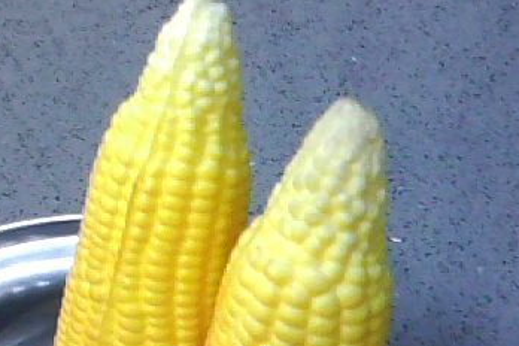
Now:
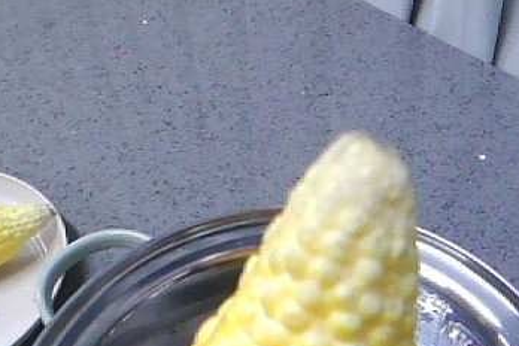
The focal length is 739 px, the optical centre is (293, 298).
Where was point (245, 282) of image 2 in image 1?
moved
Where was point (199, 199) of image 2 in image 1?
[0, 189]
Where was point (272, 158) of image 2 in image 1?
[90, 115]
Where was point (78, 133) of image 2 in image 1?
out of view
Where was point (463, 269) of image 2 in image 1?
hidden
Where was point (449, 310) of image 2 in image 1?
out of view
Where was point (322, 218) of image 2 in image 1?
moved
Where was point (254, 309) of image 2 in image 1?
moved
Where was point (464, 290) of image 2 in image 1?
hidden
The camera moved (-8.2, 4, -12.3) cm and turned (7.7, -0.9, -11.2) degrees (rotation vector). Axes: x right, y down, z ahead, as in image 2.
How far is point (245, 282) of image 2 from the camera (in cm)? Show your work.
In image 1: it moved, so can't triangulate
Depth by eye ~ 10.8 cm
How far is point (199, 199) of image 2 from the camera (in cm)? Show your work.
In image 1: (0, 189)
Lens distortion: small
Corrected for the turn = (0, 189) rotated by (-7.7, 0.9, 11.2) degrees = (34, 236)
Disparity in x = 34 - 199 = -165 px
Pixels from centre = 34 - 293 = -259 px
Depth = (focal length * move right - pixels from centre * move ahead) / disparity = (739 * (-8.2) - (-259) * (-12.3)) / (-165) = (-6059.8 - 3185.7) / (-165) = -9245.5 / (-165) = 56.0 cm
